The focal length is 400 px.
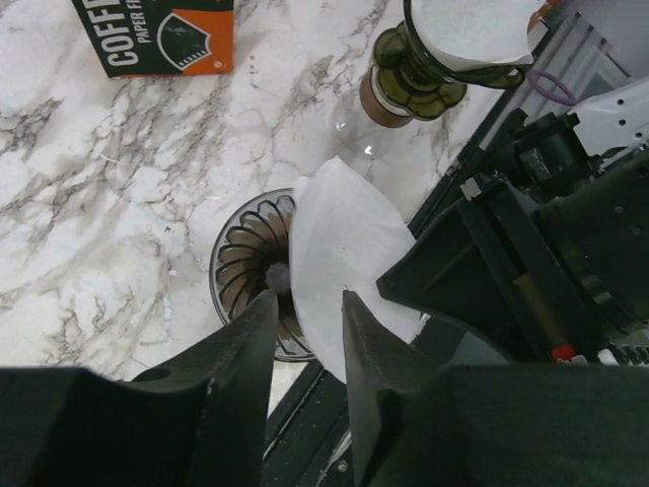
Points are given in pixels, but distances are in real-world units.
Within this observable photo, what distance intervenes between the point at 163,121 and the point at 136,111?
0.03 m

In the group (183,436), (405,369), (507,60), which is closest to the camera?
(183,436)

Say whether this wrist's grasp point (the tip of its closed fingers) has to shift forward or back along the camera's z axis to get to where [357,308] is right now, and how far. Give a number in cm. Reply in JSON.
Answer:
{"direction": "back", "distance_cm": 2.7}

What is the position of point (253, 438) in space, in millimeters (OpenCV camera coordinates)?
(-18, 45, 94)

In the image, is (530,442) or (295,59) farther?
(295,59)

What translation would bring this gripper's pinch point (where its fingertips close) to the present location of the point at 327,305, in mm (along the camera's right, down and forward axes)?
(6, 13, 72)

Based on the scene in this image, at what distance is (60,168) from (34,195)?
0.04 m

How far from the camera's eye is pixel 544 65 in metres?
0.59

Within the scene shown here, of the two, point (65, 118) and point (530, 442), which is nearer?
point (530, 442)

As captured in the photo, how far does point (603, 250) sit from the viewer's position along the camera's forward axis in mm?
143

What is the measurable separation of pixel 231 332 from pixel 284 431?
0.38 m

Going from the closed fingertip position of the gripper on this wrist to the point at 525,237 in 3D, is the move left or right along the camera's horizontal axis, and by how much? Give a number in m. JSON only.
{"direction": "right", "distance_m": 0.084}

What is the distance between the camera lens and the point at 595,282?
5.71 inches

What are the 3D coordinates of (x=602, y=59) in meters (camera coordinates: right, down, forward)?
(0.437, -0.300, 0.624)

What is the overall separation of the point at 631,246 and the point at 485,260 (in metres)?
0.05

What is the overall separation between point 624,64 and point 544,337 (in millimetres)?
708

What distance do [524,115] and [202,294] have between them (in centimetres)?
50.2

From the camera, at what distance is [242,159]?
453 mm

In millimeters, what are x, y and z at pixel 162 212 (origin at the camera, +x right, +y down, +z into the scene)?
(-176, -38, 422)

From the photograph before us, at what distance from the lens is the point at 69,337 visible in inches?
15.19

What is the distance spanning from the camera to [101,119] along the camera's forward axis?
41.6cm

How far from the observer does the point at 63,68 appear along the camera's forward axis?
16.16 inches

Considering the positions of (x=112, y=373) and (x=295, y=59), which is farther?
(x=295, y=59)

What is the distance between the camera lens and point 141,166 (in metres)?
0.42

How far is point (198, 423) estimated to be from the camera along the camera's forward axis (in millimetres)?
55

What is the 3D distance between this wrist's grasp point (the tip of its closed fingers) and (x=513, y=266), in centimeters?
8.6

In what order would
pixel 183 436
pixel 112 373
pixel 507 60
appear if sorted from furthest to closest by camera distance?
pixel 112 373 → pixel 507 60 → pixel 183 436
